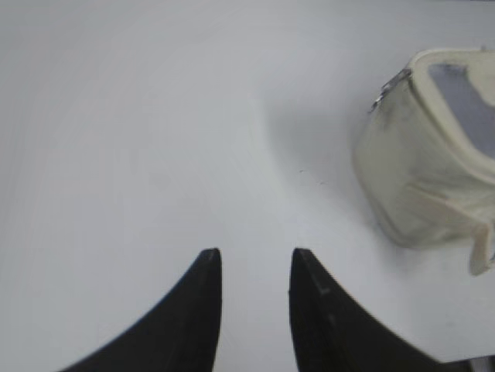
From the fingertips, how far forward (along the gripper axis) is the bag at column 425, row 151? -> 8 in in the pointing direction.
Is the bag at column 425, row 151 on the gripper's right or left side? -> Right, that's it.
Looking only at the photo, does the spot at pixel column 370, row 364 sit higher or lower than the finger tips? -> In the photo, the spot at pixel column 370, row 364 appears lower than the finger tips.
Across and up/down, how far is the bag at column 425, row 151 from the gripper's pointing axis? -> Move 6 in right and 1 in down.
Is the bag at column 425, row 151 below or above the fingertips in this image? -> The bag at column 425, row 151 appears above the fingertips in the image.
